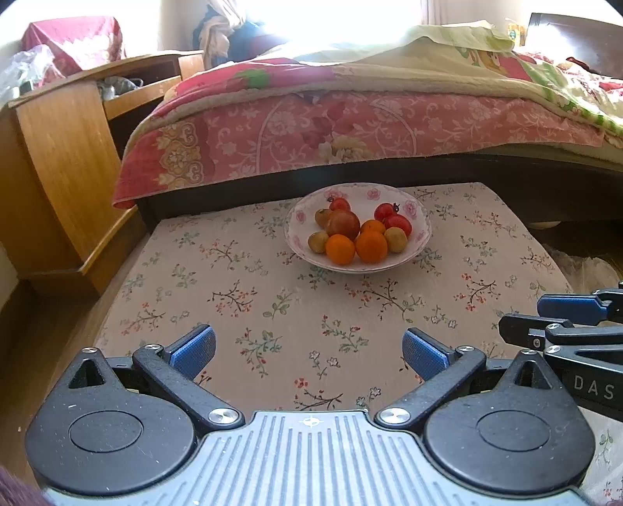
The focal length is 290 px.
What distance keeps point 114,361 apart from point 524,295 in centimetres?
35.9

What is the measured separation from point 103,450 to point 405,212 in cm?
38.8

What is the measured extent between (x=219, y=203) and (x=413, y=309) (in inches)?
13.50

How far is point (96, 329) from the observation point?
63.4 centimetres

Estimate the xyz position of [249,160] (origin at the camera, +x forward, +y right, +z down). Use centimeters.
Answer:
(42.5, -9.4, -15.8)

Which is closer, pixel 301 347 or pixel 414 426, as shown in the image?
pixel 414 426

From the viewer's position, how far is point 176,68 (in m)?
1.088

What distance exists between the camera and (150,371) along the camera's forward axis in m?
0.076

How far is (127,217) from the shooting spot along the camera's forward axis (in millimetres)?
833

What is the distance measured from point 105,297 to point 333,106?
0.807m

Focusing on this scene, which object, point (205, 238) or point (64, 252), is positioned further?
point (64, 252)

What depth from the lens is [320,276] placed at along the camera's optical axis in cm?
33.1

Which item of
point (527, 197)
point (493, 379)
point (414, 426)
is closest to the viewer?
point (414, 426)

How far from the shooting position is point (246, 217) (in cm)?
43.7

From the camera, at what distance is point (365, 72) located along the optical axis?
35.8cm

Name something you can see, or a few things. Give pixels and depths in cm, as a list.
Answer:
- floral bowl (419, 237): 32.5 cm
- tablecloth (272, 311): 29.9 cm

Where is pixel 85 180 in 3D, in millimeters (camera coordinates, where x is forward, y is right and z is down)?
(626, -646, -238)

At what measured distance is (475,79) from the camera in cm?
35.9
